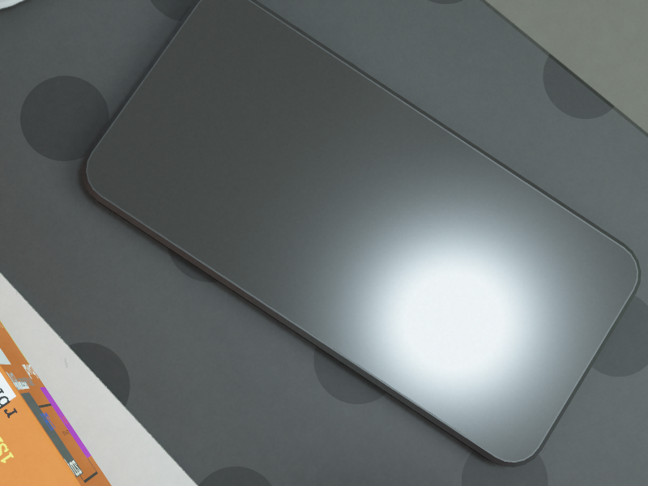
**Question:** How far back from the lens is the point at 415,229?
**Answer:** Looks like 308 mm.

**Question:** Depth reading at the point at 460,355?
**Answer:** Roughly 304 mm.

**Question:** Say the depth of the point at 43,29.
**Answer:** About 314 mm from the camera.

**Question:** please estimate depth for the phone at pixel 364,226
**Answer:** About 307 mm.

